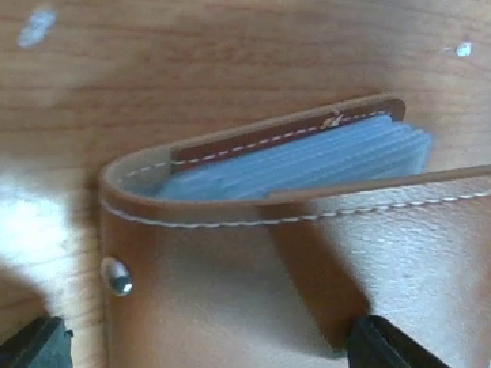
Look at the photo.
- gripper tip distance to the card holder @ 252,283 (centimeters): 2
